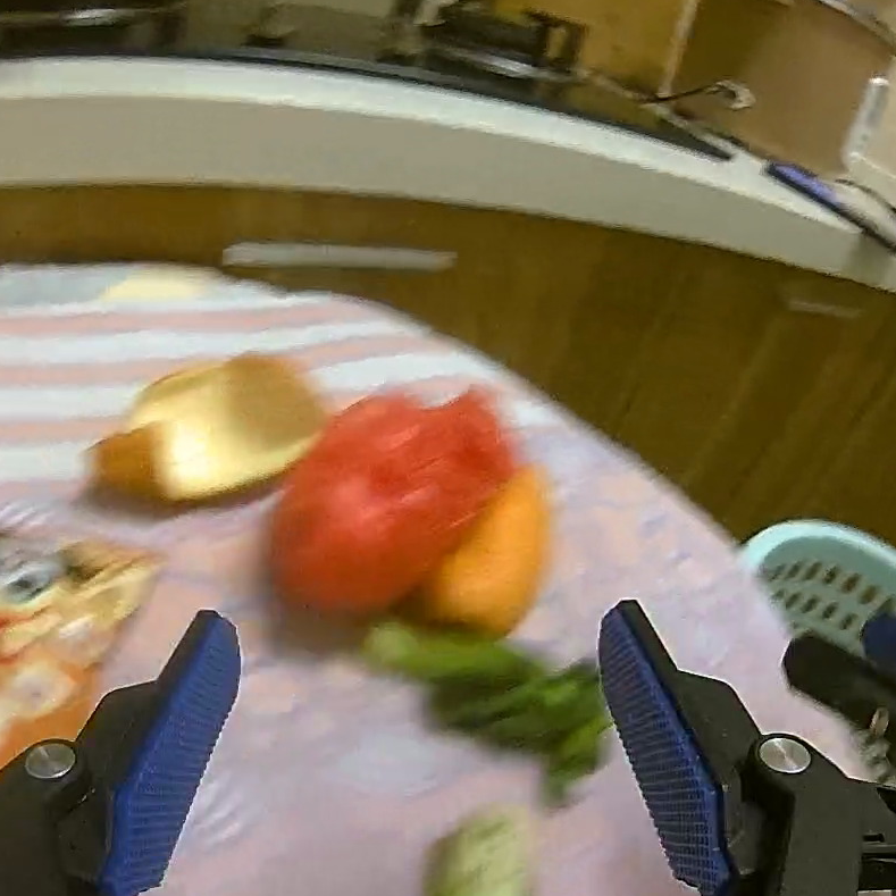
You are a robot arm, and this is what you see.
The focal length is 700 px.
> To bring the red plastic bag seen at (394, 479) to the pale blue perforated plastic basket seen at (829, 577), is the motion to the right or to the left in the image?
Right
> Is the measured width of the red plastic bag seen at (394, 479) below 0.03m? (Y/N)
N
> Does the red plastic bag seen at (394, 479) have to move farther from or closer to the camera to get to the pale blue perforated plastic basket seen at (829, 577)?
Farther
